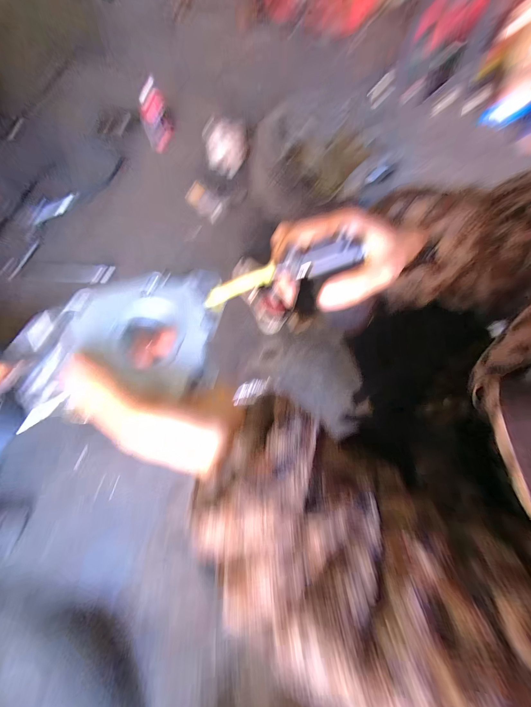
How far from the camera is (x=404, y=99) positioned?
1.454 meters

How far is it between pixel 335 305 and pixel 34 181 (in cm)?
155.0

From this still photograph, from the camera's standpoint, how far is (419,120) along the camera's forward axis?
148.7 cm

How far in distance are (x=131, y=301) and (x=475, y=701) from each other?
0.331 meters

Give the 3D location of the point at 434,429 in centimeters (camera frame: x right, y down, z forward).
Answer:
(21.4, 9.6, 30.0)

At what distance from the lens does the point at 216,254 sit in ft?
3.614

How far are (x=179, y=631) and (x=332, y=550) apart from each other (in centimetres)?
79.1

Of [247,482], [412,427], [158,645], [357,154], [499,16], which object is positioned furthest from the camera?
[499,16]

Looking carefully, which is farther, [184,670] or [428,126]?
[428,126]

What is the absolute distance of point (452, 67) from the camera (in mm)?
1400

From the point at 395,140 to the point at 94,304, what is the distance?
2083mm

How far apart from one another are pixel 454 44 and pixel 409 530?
2.461m

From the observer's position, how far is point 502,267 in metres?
0.258

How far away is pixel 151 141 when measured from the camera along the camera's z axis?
113.1cm

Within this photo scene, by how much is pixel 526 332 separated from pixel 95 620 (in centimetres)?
95.3

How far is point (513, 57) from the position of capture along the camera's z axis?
4.315ft

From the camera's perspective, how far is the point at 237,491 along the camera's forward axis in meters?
0.147

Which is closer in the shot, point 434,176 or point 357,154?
point 357,154

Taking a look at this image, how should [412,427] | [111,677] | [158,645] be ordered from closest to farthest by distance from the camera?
[412,427] → [111,677] → [158,645]

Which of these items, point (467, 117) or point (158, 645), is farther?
point (467, 117)

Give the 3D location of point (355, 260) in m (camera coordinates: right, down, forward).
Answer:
(0.072, -0.075, 0.190)

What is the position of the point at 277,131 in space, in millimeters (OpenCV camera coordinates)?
(48, -883, 942)

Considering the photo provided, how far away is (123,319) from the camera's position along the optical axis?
195 mm
